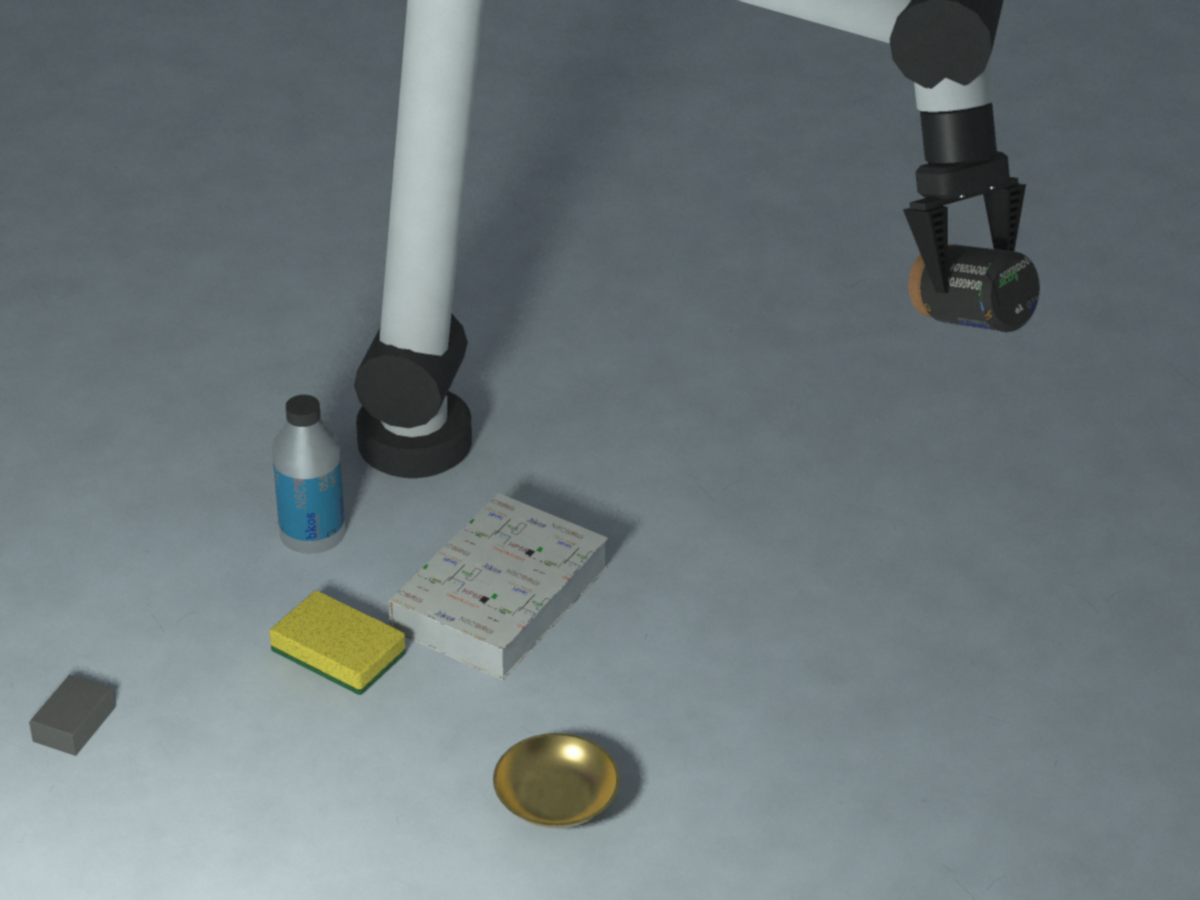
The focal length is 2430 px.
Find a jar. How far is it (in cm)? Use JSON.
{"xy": [979, 289], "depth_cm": 200.0}
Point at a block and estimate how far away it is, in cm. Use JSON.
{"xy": [72, 715], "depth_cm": 198.8}
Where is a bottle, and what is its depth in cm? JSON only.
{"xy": [308, 479], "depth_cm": 213.3}
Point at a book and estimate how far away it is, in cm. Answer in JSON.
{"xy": [498, 585], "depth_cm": 210.4}
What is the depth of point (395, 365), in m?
2.199
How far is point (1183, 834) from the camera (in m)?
1.938
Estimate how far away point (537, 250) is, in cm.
257.1
